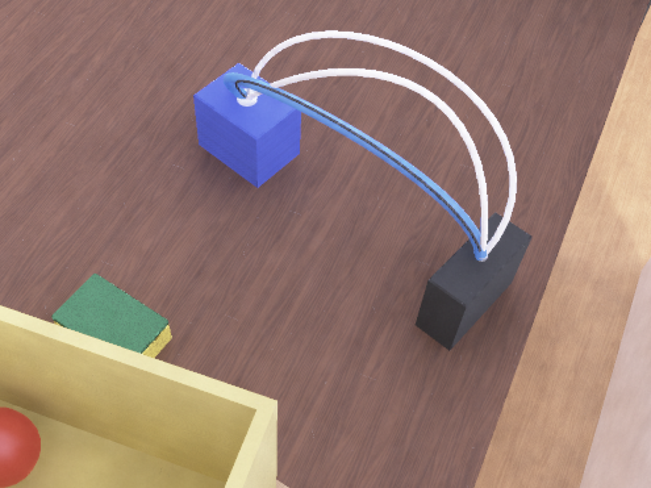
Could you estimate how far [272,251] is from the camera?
101.9cm

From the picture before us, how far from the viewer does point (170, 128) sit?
44.49 inches

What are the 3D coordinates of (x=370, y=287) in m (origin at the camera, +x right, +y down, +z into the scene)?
(0.054, 0.053, 0.996)

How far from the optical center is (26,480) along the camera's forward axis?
2.728ft

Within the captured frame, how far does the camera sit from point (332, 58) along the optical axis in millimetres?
1227

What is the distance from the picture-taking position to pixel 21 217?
1029 millimetres

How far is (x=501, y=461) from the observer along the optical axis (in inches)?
66.21

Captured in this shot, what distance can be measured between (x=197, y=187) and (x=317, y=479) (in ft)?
1.378

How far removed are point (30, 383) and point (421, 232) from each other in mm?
508

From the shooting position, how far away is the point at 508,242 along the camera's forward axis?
92.0 centimetres

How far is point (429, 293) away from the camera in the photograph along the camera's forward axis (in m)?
0.903

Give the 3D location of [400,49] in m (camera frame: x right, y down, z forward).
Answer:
(0.080, -0.208, 0.882)

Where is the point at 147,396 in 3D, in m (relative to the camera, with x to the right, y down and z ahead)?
(-0.158, 0.136, 0.721)

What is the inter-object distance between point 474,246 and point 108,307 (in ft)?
1.354

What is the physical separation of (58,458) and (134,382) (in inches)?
8.37

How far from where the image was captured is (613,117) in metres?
2.266
